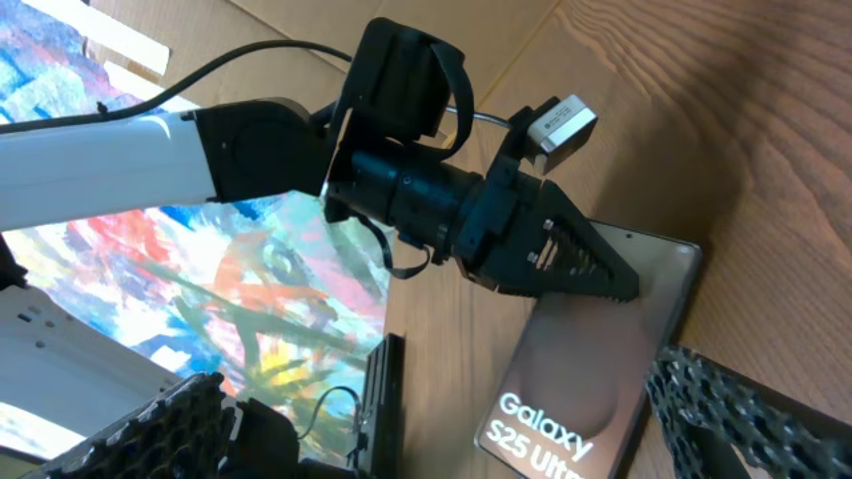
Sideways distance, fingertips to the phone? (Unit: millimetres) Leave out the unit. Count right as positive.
82
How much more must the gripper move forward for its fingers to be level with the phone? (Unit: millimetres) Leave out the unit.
116
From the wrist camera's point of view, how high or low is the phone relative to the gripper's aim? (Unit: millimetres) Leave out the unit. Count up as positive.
-137
